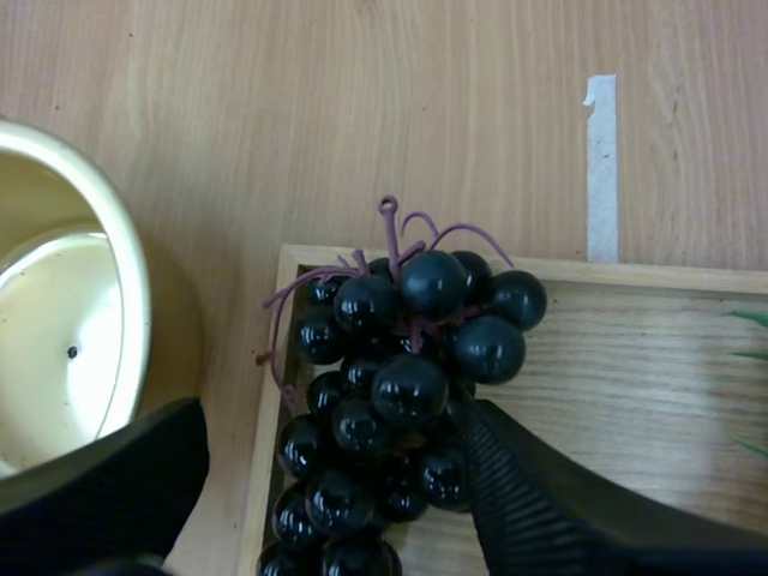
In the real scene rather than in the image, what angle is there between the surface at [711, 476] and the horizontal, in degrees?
0

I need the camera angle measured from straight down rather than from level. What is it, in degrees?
14

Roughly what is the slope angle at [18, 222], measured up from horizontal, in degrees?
81

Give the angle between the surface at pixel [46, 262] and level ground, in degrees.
8

